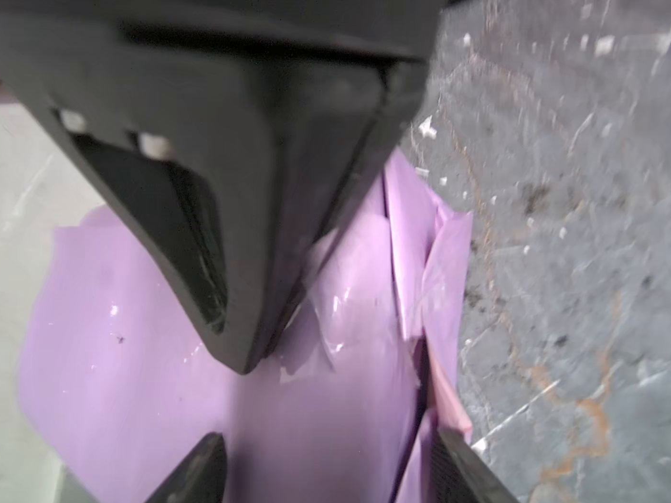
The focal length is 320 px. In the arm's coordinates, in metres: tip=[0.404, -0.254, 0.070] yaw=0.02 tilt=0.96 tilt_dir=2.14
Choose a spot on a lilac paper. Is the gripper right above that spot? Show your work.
Lilac paper: at (124, 390)
Spot straight below the gripper: (326, 458)
Error right in the picture ≈ -0.084 m
Error up in the picture ≈ 0.017 m
Picture right, in the arm's axes = (cos(yaw), sin(yaw)) = (cos(0.02), sin(0.02)) = (1.000, 0.020)
Picture up, in the arm's axes = (-sin(yaw), cos(yaw)) = (-0.020, 1.000)
Move = error right × picture right + error up × picture up = -0.084 × (1.000, 0.020) + 0.017 × (-0.020, 1.000) = (-0.084, 0.015) m
Target = tip + move = (0.404, -0.254) + (-0.084, 0.015) = (0.320, -0.239) m
Length of the move = √((-0.084)² + 0.015²) = 0.085 m
Lined up (within 0.02 m)? 0.085 ≥ 0.02, so no
